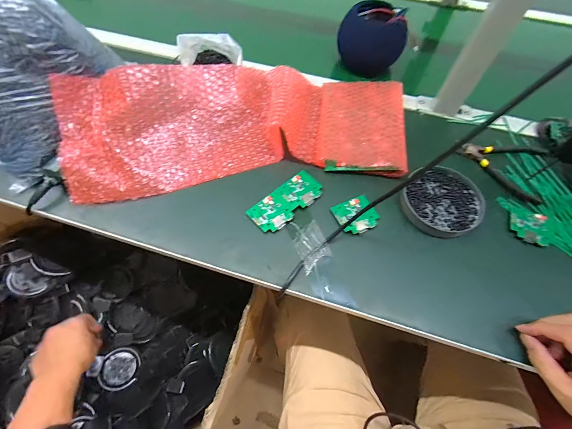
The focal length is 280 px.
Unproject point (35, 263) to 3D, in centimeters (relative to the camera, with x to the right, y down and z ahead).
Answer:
(-52.8, 10.3, 58.6)

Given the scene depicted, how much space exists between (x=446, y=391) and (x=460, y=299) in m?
0.252

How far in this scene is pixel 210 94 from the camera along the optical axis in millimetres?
472

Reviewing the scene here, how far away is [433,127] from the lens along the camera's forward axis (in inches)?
20.81

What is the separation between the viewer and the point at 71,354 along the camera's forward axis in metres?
0.396

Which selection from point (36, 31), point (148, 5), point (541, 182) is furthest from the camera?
point (148, 5)

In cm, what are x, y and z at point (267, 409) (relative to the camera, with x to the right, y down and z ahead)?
(-6.0, 63.8, 91.0)

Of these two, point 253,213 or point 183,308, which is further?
point 183,308

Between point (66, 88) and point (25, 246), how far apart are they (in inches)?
17.23

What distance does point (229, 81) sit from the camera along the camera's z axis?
48.1cm

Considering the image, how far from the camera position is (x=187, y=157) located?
451mm

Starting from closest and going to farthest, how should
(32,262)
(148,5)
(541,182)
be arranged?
(541,182)
(32,262)
(148,5)

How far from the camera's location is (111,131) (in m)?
0.412

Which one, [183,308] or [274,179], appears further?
[183,308]

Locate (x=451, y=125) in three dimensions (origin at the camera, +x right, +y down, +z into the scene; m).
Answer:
(0.306, -0.165, 0.510)

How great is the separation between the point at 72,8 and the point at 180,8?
0.421 meters

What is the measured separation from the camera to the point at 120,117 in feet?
1.351

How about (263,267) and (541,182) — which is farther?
(541,182)

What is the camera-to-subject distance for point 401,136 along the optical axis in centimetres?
44.9

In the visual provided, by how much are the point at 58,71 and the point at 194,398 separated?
652 millimetres

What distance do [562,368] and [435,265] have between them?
6.42 inches

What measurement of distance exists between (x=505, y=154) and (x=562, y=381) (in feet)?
1.136

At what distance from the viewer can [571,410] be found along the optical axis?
295 millimetres
